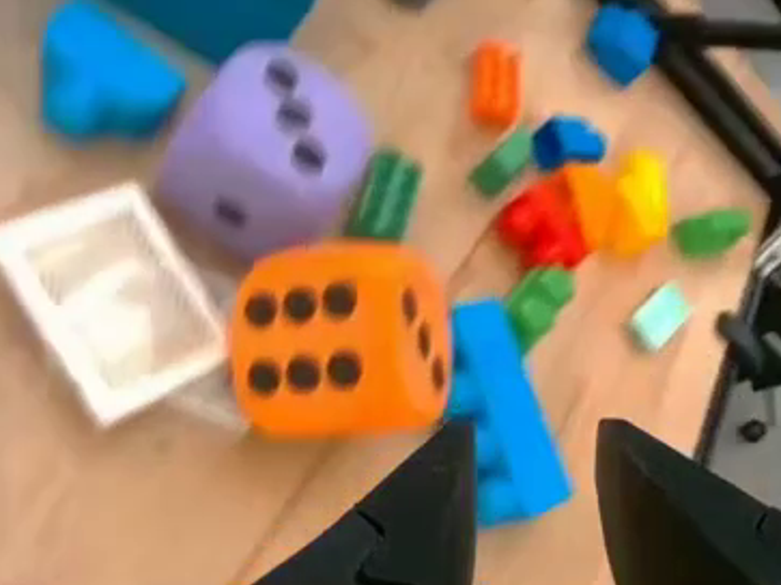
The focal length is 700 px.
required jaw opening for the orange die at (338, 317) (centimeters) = 9.8
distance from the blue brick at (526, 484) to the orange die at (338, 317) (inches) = 6.2
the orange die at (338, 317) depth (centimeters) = 28.4
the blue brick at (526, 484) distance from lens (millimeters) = 380
